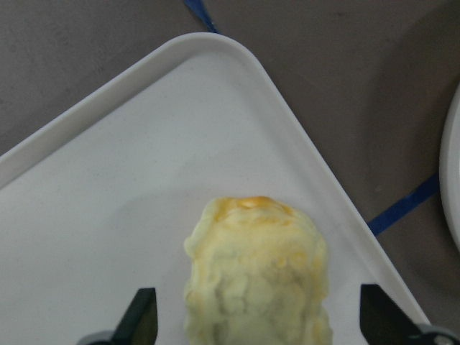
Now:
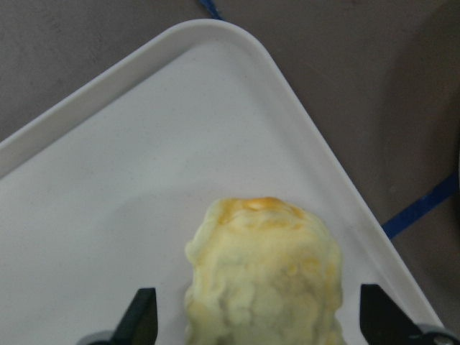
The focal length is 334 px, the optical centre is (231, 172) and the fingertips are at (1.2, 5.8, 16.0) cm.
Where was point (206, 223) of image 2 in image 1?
[203, 220]
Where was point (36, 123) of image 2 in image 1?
[47, 129]
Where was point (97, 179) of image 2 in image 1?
[102, 180]
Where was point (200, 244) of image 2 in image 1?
[197, 239]
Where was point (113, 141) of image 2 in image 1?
[117, 145]
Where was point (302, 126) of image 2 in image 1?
[292, 130]
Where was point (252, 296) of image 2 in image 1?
[245, 286]
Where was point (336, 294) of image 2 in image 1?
[322, 284]
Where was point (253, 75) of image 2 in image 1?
[246, 83]
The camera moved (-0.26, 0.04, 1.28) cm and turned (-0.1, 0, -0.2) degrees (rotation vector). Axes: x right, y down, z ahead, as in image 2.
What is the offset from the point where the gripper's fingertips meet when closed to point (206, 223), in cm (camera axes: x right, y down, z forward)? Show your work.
Same point in image 1: (203, 220)
Lens distortion: small
With the camera's turn undone = (203, 220) rotated by (0.1, 0, 0.2) degrees = (203, 219)
Shift in y = 219 - 223 = -4 px, too small to triangulate
Depth: about 14.4 cm
Right of the camera = (x - centre x) * depth / focal length = (206 - 231) * 14.4 / 334 = -1.1 cm
Down from the camera = (y - centre y) * depth / focal length = (223 - 172) * 14.4 / 334 = 2.2 cm
Offset = (right, down, depth) - fingertips = (-1.1, 2.2, 14.4) - (1.2, 5.8, 16.0) = (-2.3, -3.6, -1.6) cm
Between the fingers? no
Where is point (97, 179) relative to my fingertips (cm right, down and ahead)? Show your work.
Same point in image 1: (102, 180)
Lens distortion: small
With the camera's turn undone = (102, 180) rotated by (0.1, 0, 0.2) degrees = (102, 179)
Shift in x = 102 - 97 = 5 px, too small to triangulate
Depth: about 16.0 cm
Right of the camera = (x - centre x) * depth / focal length = (97 - 231) * 16.0 / 334 = -6.4 cm
Down from the camera = (y - centre y) * depth / focal length = (179 - 172) * 16.0 / 334 = 0.3 cm
Offset = (right, down, depth) - fingertips = (-6.4, 0.3, 16.0) - (1.2, 5.8, 16.0) = (-7.6, -5.5, 0.0) cm
Between the fingers? no
